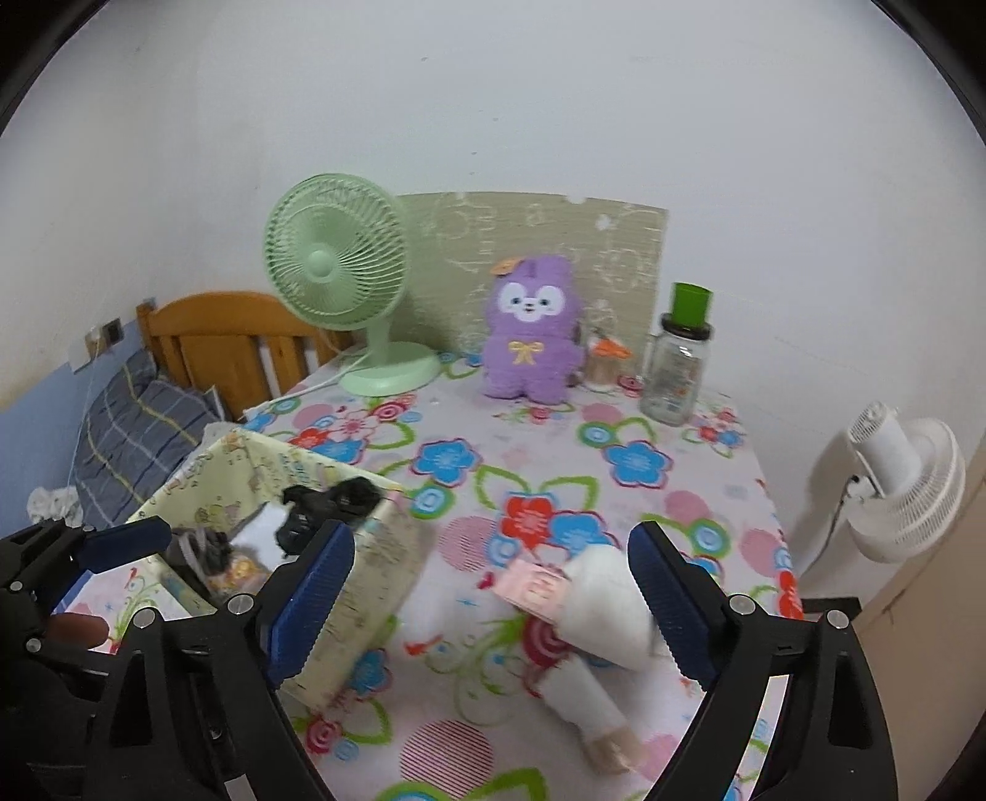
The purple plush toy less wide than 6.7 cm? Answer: Nope
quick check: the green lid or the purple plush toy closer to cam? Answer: The green lid
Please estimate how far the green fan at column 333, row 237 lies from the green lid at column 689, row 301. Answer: 43.4 cm
